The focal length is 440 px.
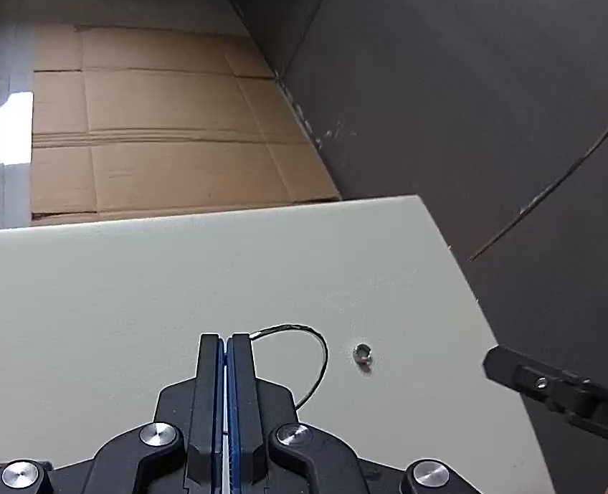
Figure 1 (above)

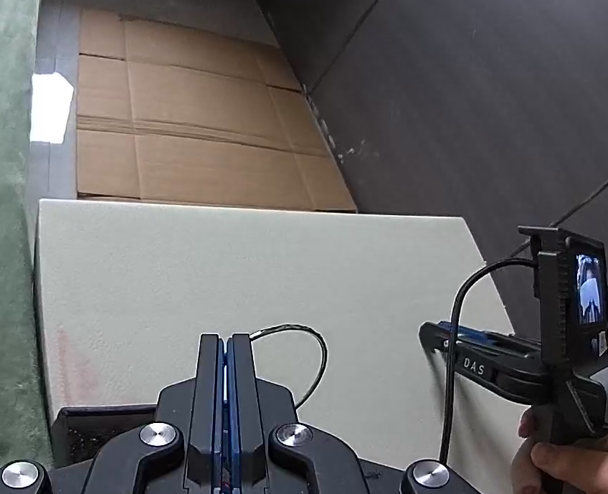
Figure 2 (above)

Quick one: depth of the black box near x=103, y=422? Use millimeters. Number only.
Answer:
150
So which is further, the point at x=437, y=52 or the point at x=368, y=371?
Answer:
point at x=437, y=52
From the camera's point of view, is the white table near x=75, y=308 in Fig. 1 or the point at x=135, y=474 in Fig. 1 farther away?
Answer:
white table near x=75, y=308 in Fig. 1
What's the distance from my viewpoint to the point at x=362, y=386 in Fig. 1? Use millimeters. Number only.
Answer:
279
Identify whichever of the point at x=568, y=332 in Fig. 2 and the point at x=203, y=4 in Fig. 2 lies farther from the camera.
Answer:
point at x=203, y=4 in Fig. 2
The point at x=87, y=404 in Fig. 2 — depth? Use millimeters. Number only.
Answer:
195
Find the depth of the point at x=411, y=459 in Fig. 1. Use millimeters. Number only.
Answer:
264
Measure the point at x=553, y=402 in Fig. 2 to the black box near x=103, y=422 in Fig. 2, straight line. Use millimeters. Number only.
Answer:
237
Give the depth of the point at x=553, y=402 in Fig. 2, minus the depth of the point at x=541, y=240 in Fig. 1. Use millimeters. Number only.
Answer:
-422
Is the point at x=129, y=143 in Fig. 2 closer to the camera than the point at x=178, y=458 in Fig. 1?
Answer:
No.
